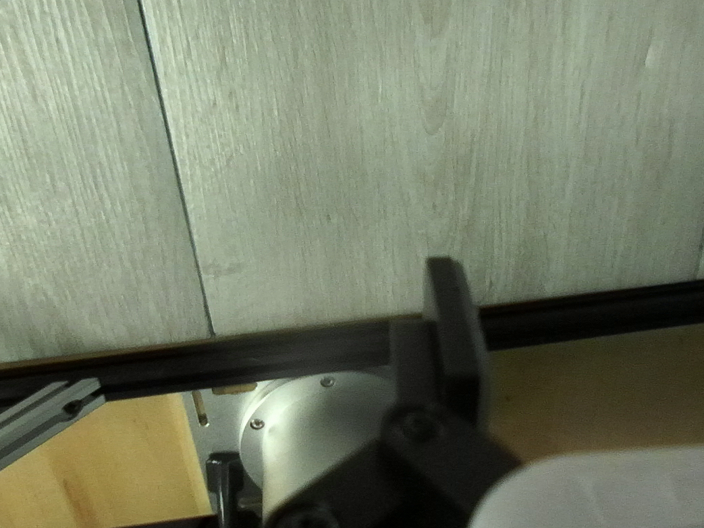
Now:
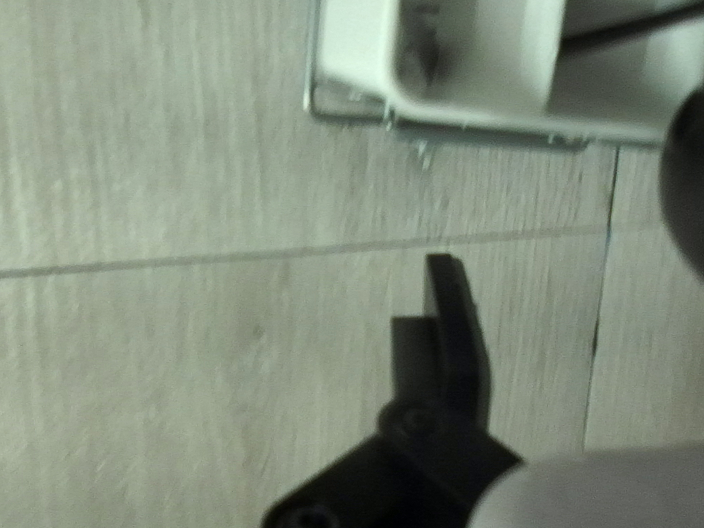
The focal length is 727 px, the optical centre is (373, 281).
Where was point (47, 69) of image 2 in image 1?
out of view
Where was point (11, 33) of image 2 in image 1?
out of view
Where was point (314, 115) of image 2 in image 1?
out of view
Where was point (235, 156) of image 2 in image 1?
out of view
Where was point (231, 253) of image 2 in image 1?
out of view
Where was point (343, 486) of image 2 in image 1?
on the gripper
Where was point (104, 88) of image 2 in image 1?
out of view
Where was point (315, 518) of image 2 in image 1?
on the gripper
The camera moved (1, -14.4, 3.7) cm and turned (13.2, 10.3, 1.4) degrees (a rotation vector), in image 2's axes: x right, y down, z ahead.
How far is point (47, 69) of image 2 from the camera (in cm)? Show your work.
In image 1: out of view, so can't triangulate
Depth by eye ≈ 25.6 cm
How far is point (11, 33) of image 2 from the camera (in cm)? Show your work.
In image 1: out of view, so can't triangulate
Depth by eye ≈ 24.9 cm
